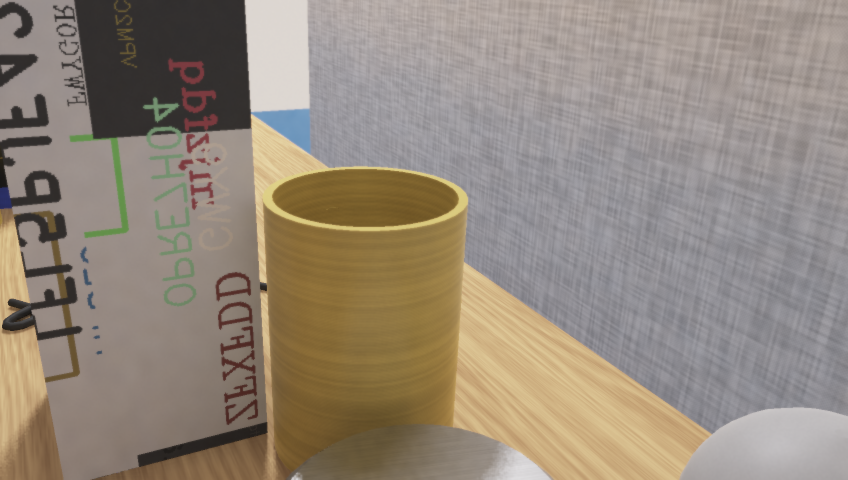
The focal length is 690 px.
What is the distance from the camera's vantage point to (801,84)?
1.473ft

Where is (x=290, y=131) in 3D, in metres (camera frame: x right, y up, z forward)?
(-0.836, 0.679, 4.347)

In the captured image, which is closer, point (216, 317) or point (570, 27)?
point (216, 317)

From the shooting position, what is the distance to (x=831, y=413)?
17.8 centimetres

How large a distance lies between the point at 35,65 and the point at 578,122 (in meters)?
0.520

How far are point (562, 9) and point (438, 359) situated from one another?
494 millimetres

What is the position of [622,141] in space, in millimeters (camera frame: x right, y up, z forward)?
(170, 84, 595)

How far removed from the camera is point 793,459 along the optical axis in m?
0.162

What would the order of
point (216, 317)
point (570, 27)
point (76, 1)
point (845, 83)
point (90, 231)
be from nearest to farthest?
point (76, 1) < point (90, 231) < point (216, 317) < point (845, 83) < point (570, 27)

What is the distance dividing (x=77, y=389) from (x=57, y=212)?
2.35 inches

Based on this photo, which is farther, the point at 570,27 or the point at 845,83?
the point at 570,27

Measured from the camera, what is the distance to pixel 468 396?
0.290 m

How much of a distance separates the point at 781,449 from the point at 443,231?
0.106 metres

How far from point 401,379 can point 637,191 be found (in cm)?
42.1

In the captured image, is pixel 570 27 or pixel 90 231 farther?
pixel 570 27

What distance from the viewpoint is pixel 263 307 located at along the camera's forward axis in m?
0.357

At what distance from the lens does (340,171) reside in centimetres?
25.7

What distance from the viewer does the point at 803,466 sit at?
0.524 ft

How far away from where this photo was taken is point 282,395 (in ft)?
0.770

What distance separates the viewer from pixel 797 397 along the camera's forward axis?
48.4 cm

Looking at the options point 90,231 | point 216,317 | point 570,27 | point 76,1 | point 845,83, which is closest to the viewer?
point 76,1

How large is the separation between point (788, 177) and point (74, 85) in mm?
438

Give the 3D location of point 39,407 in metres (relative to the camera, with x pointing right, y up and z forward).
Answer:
(-0.150, -0.066, 0.272)
